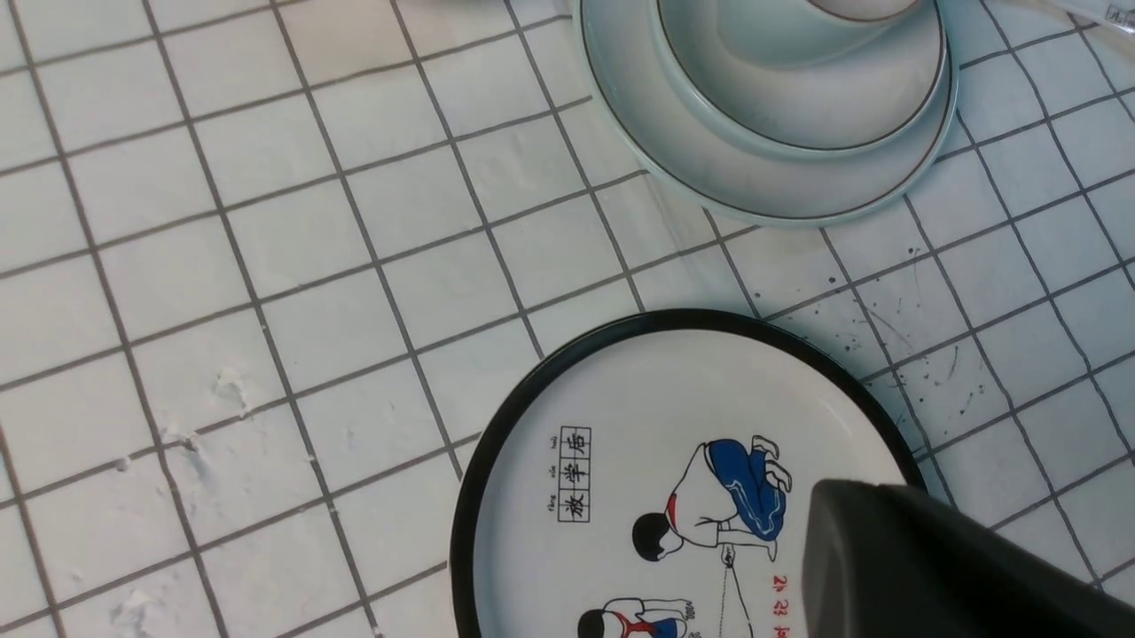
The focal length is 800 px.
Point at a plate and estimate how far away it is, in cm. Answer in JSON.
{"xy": [668, 435], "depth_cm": 32.0}
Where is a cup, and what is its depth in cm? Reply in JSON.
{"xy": [778, 32], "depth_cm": 31.1}
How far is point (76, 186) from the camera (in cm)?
30.5
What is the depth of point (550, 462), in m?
0.308
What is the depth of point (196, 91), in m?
0.322
